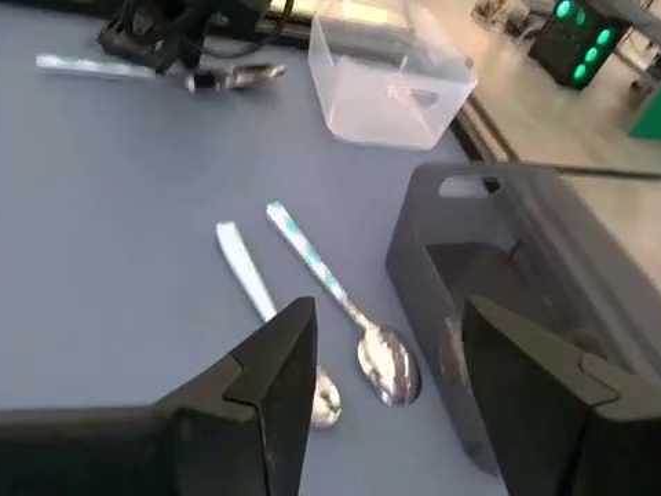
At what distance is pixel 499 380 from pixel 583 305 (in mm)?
301

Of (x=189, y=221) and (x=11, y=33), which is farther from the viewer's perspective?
(x=11, y=33)

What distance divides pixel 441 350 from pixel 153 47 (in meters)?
0.363

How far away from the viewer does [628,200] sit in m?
2.199

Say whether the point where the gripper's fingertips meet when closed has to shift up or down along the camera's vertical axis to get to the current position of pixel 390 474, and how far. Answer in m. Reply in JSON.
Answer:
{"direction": "down", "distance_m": 0.110}

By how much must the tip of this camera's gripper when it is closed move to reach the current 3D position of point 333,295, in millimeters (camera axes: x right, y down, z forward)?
(-11, 15, 215)

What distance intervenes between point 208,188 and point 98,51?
0.225m

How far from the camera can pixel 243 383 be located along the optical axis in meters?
0.067

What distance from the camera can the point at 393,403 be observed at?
28.2 centimetres

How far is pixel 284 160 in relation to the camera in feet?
1.353

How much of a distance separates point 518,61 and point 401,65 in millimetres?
2998

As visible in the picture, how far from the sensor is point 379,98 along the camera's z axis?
1.380 ft

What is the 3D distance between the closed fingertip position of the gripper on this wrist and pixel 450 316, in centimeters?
18.1

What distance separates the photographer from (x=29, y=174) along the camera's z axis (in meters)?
0.333

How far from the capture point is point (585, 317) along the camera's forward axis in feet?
1.102

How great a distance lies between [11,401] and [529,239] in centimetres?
36.7

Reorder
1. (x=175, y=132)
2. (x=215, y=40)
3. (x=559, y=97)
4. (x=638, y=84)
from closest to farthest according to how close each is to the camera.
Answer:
1. (x=175, y=132)
2. (x=215, y=40)
3. (x=559, y=97)
4. (x=638, y=84)

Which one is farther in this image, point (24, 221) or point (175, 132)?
point (175, 132)

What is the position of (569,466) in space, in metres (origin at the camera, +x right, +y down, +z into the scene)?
(0.034, 0.031, 0.063)

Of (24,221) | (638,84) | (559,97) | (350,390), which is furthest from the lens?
(638,84)

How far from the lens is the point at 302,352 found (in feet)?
0.282

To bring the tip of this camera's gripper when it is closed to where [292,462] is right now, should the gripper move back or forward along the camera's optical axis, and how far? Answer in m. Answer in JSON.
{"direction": "back", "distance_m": 0.027}

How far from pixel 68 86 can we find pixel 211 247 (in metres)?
0.228

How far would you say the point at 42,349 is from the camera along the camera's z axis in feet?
0.832

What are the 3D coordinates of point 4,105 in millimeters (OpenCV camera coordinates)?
(-270, -118, 376)

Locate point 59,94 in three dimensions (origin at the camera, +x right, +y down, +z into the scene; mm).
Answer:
(-240, -136, 402)

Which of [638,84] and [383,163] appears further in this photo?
[638,84]
